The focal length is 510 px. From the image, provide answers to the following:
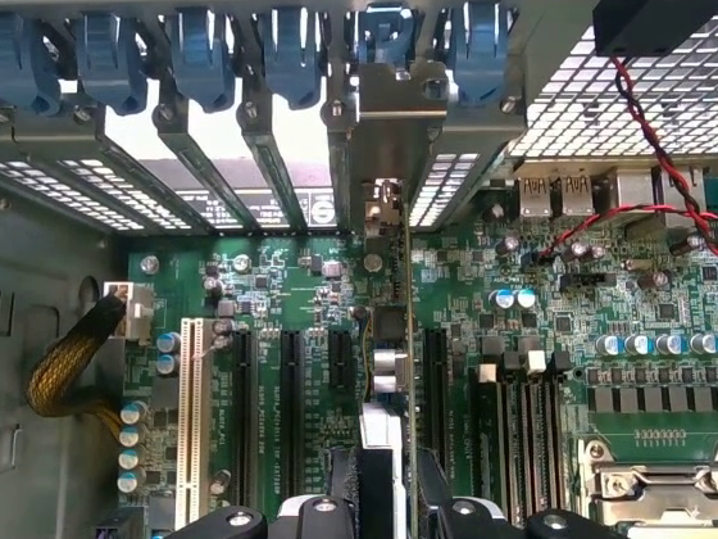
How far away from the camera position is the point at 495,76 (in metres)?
0.11

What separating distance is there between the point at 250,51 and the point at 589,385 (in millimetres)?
191

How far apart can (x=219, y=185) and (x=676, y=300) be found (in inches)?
7.90

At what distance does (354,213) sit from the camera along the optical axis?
0.610 feet

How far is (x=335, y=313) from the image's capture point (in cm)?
22.4

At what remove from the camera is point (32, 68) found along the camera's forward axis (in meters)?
0.11

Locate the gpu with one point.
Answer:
(408, 334)

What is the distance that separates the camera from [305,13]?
10.3cm

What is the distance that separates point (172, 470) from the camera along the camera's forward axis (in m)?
0.21

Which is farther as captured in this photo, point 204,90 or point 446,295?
point 446,295

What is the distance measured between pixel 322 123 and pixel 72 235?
126mm

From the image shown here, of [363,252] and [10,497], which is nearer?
[10,497]

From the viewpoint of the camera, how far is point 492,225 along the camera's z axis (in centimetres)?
23.0

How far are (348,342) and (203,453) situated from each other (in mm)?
76

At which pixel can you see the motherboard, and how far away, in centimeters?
(536, 348), 22.1 centimeters

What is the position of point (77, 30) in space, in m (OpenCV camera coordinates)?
(-0.060, -0.051, 0.105)

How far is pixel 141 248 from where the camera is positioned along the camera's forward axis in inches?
8.87

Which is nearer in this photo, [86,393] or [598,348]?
[86,393]

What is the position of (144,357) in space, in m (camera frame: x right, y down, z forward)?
(-0.095, 0.039, 0.218)
